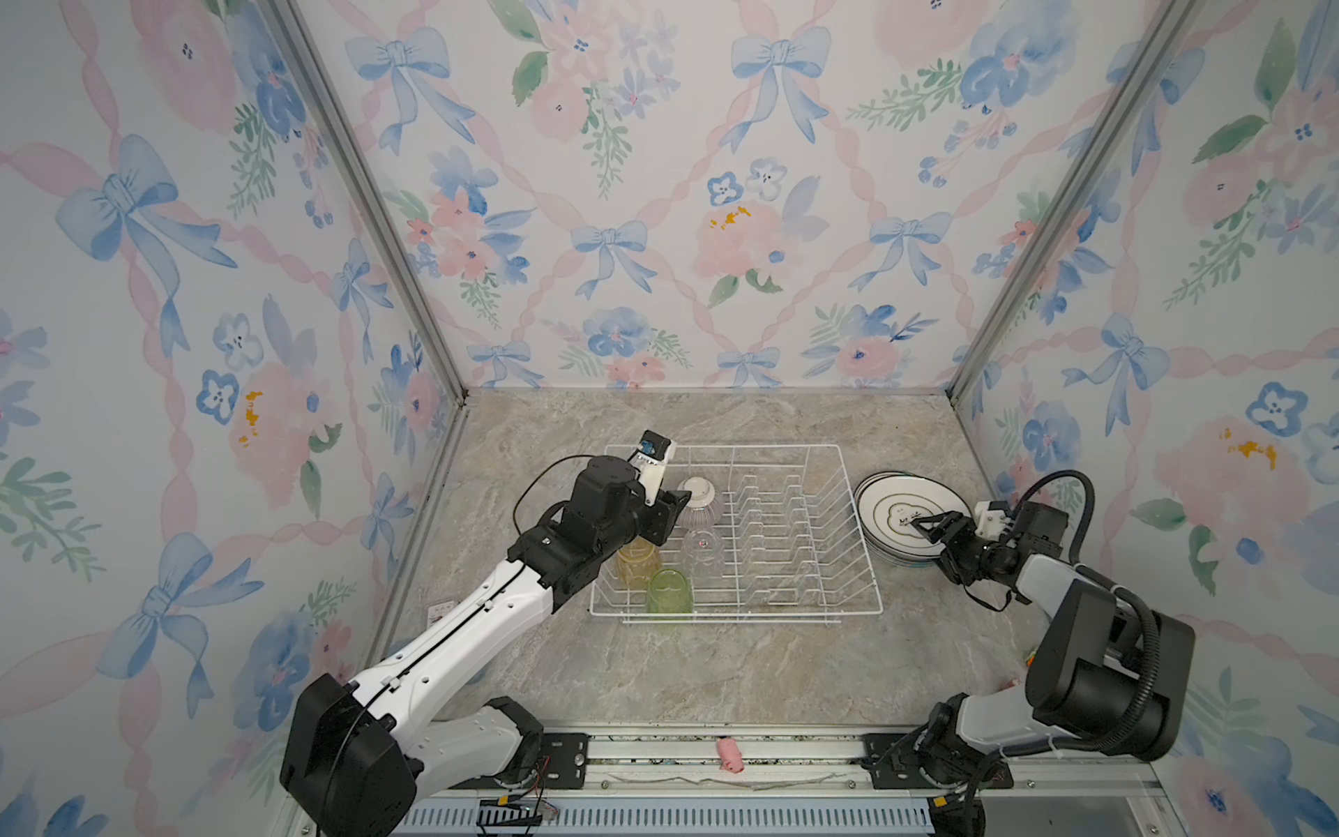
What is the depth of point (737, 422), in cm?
117.7
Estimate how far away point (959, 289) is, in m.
1.058
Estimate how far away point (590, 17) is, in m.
0.733
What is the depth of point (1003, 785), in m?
0.734
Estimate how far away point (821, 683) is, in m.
0.831
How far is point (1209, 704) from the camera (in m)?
0.667
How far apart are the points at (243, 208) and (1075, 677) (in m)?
1.027
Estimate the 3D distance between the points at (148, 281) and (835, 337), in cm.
108.5
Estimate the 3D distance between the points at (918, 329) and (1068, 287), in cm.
27.4
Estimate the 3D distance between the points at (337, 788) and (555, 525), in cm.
29.3
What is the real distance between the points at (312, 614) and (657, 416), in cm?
71.9
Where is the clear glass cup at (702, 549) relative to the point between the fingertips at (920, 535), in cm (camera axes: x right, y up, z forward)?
-39.2, -1.0, -7.2
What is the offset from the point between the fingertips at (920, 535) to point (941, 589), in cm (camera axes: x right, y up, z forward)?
3.8, -9.7, 0.1
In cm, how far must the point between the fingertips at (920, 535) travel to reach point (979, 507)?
10.6
